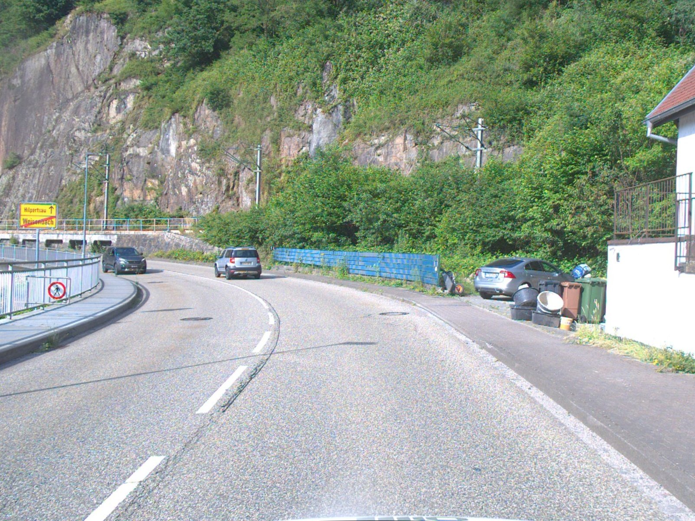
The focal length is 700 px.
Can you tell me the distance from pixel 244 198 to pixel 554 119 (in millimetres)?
30751

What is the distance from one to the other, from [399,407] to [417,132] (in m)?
48.7

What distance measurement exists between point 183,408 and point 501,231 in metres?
27.0

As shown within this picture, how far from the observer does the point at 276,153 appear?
64.5 meters

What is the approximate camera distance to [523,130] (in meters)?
49.3

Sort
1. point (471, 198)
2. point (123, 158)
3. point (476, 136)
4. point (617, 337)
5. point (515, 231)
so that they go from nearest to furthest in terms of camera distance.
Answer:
1. point (617, 337)
2. point (515, 231)
3. point (471, 198)
4. point (476, 136)
5. point (123, 158)

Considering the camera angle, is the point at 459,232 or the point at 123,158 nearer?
the point at 459,232

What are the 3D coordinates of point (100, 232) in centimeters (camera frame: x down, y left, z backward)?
(-261, 2366, -6832)

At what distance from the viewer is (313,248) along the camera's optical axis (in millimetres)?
42218

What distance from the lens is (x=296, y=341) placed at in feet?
41.9

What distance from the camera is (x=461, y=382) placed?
858 cm

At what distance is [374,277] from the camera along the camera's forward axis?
3092 centimetres

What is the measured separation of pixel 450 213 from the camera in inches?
1401

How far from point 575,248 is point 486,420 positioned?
25.5 metres

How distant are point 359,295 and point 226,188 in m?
45.1

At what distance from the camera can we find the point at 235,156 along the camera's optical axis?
6791 centimetres

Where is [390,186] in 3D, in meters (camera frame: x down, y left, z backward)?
(-3.90, -2.38, -39.01)

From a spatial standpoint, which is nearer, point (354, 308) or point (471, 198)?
point (354, 308)

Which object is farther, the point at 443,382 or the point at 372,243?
the point at 372,243

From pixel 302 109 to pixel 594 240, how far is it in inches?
1597

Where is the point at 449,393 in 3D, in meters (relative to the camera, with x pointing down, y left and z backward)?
(1.42, -1.14, -7.85)

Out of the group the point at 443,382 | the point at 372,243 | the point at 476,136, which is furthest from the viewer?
the point at 476,136

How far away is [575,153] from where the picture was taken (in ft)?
96.5
